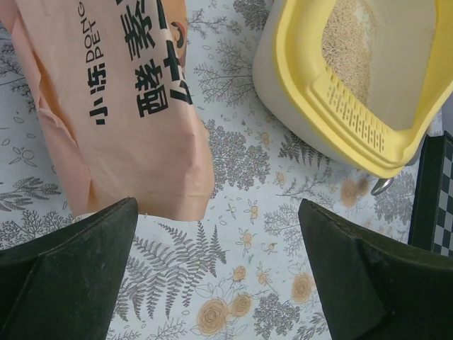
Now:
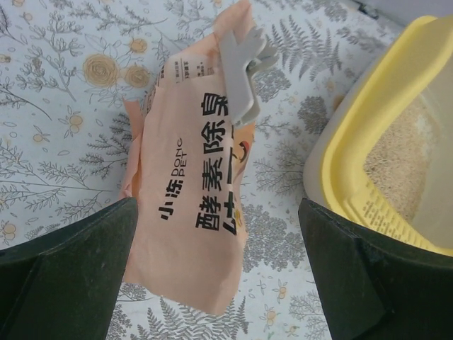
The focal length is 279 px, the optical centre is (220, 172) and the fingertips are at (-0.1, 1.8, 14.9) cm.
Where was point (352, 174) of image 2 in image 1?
[311, 52]
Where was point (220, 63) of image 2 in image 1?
out of view
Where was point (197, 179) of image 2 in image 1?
[120, 51]
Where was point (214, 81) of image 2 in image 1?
out of view
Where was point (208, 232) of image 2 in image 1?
[158, 116]
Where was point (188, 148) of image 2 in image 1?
[95, 11]
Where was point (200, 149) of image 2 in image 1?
[111, 2]
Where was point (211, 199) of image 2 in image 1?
[147, 68]
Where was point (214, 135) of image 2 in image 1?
out of view
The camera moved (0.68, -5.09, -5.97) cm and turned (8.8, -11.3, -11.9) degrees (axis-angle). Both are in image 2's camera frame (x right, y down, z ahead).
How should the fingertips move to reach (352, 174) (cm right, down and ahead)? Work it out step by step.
Same point in image 1: (311, 52)
Lens distortion: small
Without the rotation = (311, 52) rotated by (-8.8, 11.3, 11.9) degrees = (391, 119)
Shift in y = 119 - 174 = -55 px
Pixels from centre = 119 - 172 = -53 px
Depth = (focal length · move down - pixels from centre · move ahead) / shift = (279 · (-5.09) - (-53) · (-5.97)) / (-55) = (-1420.11 - 316.41) / (-55) = -1736.52 / (-55) = 31.6 cm
Right of the camera = (x - centre x) · depth / focal length = (352 - 220) · 31.6 / 279 = 15.0 cm
Down from the camera = (y - centre y) · depth / focal length = (174 - 172) · 31.6 / 279 = 0.2 cm
Offset = (right, down, depth) - fingertips = (15.0, 0.2, 31.6) - (-0.1, 1.8, 14.9) = (15.1, -1.6, 16.7) cm
Is that point where the fingertips would close? no
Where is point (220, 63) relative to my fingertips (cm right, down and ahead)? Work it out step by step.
Same point in image 1: out of view, so can't triangulate
Depth ≈ 23.4 cm
Right of the camera = (x - centre x) · depth / focal length = (220 - 220) · 23.4 / 279 = 0.0 cm
Down from the camera = (y - centre y) · depth / focal length = (63 - 172) · 23.4 / 279 = -9.1 cm
Offset = (right, down, depth) - fingertips = (0.0, -9.1, 23.4) - (-0.1, 1.8, 14.9) = (0.1, -10.9, 8.5) cm
Is that point where the fingertips would close? no
